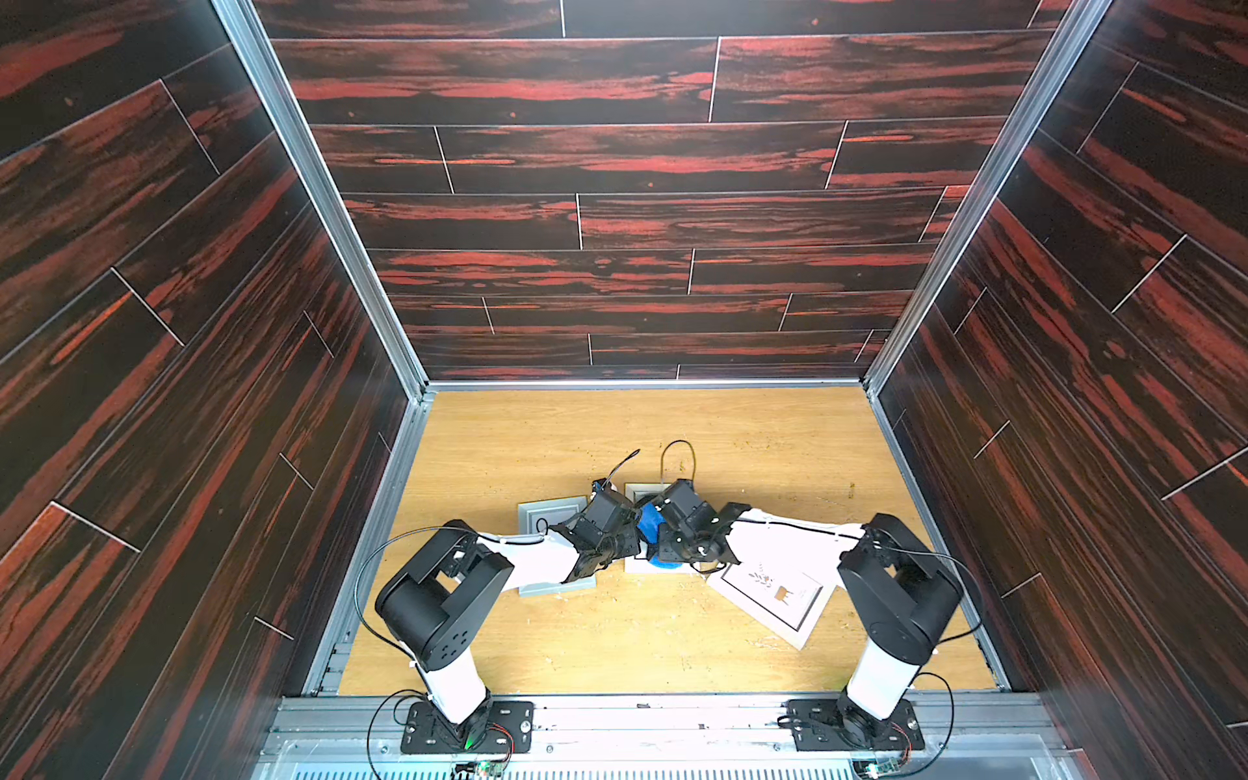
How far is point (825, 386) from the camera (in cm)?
124.4
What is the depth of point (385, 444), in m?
1.123
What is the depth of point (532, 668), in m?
0.813
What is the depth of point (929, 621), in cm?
47.0
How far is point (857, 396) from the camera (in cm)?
121.5
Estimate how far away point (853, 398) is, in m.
1.212
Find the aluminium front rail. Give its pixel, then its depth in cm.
(569, 735), 74.8 cm
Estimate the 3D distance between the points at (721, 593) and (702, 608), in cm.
4.6
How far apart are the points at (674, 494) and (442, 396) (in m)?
0.762
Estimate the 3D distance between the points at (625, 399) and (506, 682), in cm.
67.8
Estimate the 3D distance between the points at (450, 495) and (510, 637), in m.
0.343
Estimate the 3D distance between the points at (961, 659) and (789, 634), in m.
0.298
